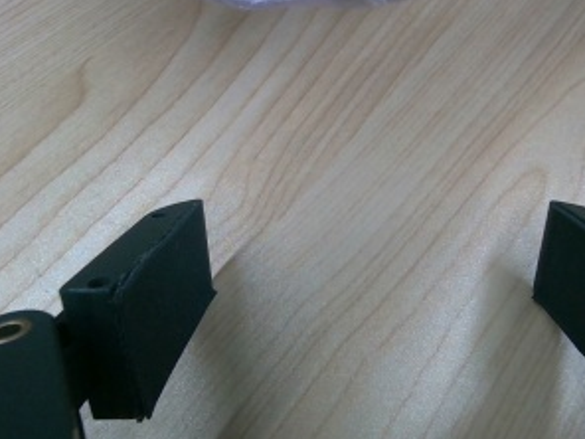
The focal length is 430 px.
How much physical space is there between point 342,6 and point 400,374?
12.0cm

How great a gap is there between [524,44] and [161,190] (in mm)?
121

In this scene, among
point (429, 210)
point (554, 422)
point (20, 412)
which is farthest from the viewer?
point (429, 210)

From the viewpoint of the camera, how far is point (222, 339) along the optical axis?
0.099 meters

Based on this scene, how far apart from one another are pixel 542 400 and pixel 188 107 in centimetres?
11.9

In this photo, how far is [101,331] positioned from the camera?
6.5 centimetres

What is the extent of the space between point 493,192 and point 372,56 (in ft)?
0.191

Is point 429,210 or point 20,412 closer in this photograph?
point 20,412

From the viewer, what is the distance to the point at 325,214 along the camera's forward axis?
111 mm

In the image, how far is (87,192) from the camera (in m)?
0.120

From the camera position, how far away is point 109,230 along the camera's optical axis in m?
0.115

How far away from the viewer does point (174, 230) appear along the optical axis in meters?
0.080

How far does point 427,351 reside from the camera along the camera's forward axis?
9.3 cm

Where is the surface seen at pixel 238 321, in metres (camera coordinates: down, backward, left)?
(0.024, -0.101, 0.012)

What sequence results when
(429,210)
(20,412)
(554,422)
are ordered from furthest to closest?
1. (429,210)
2. (554,422)
3. (20,412)

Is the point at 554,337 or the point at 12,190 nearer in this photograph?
the point at 554,337

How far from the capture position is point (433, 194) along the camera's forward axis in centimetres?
11.0

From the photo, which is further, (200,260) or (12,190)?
(12,190)

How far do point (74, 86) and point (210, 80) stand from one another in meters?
0.042

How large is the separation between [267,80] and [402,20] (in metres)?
0.051

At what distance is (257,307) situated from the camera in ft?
0.333

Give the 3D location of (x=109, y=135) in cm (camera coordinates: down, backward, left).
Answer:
(-2.4, -12.8, 5.2)

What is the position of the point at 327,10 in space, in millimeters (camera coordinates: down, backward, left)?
(-71, -145, -12)
